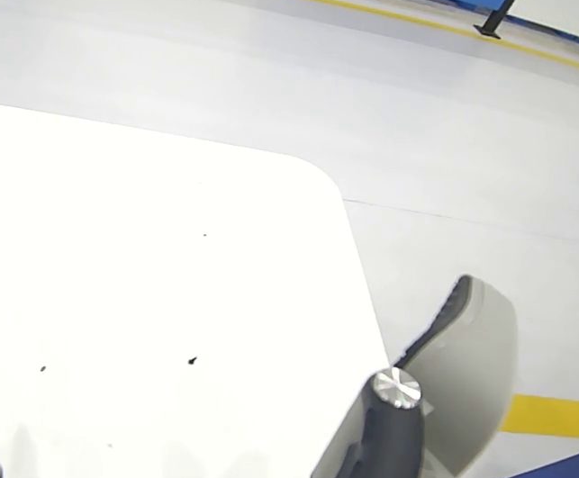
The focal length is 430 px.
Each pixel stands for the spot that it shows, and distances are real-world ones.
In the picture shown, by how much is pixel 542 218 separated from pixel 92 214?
183.5 centimetres

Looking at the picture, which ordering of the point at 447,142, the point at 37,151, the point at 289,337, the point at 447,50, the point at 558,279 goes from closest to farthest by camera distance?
1. the point at 289,337
2. the point at 37,151
3. the point at 558,279
4. the point at 447,142
5. the point at 447,50

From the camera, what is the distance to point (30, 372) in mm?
220

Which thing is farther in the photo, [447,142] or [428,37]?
[428,37]

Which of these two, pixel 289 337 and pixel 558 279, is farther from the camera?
pixel 558 279

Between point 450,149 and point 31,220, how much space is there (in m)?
1.856

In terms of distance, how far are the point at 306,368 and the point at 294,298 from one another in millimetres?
56

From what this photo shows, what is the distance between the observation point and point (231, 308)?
30.4 cm

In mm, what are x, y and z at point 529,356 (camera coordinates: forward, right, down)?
(1329, 648, 327)

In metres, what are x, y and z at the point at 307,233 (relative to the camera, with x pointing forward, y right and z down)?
(0.382, 0.012, -0.003)

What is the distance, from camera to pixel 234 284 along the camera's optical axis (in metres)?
0.319

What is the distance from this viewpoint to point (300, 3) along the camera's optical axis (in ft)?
8.130

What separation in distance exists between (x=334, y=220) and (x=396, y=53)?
88.57 inches

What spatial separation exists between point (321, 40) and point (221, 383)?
88.85 inches

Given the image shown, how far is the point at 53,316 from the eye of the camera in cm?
24.9

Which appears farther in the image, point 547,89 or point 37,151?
point 547,89

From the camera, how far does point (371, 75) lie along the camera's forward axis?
7.053ft

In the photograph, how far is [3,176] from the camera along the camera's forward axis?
12.10 inches

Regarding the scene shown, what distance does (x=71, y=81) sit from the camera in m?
1.445

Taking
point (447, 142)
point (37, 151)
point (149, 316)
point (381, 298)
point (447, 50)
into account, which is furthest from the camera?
point (447, 50)

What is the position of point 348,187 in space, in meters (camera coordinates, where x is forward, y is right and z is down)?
(1.553, 0.180, -0.165)

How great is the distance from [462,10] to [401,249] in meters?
2.098

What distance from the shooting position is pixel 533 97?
2.565 meters
